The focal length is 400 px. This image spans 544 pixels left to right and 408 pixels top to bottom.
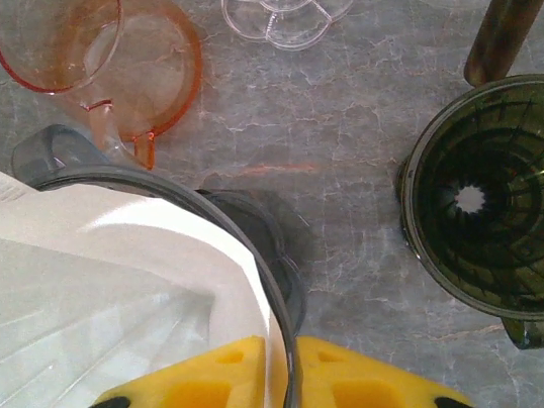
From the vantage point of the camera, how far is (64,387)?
0.423 ft

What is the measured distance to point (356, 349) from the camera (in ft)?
0.85

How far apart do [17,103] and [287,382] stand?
1.040 ft

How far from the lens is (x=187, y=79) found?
0.28 m

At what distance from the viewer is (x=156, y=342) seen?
0.14 m

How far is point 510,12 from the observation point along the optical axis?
17.5cm

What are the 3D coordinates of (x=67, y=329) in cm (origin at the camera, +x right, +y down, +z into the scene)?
(-6.8, 4.2, 13.0)

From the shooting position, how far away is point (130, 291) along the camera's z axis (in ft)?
0.43

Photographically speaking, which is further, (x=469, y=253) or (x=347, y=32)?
(x=347, y=32)

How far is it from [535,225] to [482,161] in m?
0.04

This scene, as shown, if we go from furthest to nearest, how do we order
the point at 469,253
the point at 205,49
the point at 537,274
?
the point at 205,49 → the point at 469,253 → the point at 537,274

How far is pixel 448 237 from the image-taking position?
23.1 centimetres

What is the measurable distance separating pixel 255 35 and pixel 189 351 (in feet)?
0.70

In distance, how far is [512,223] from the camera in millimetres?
227

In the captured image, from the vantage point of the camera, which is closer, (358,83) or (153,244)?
(153,244)

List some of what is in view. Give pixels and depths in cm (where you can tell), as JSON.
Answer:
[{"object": "dripper", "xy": [261, 265]}, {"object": "likely flimsy coffee filter", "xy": [85, 302], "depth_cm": 13.2}]

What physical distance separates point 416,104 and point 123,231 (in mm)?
214

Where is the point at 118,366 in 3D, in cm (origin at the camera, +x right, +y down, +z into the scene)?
(-5.2, 5.5, 13.3)
